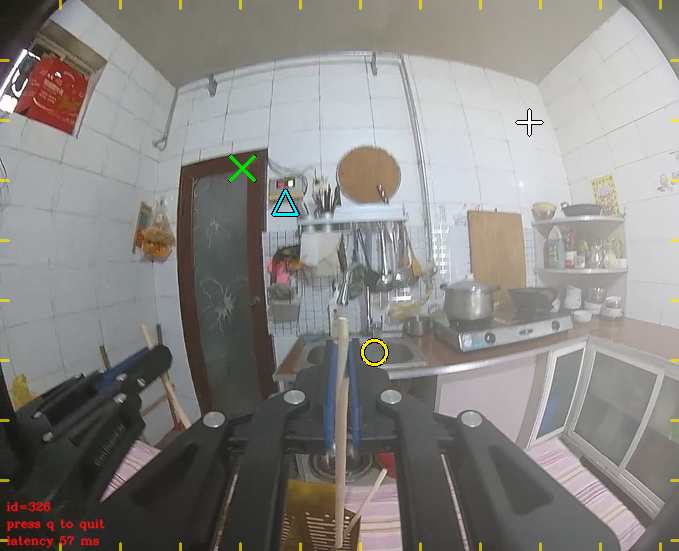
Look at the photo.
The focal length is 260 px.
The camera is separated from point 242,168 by 4.8 feet.
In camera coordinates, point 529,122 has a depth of 4.5 feet.
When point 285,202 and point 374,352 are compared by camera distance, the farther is point 285,202.
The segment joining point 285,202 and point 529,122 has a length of 6.5 feet.
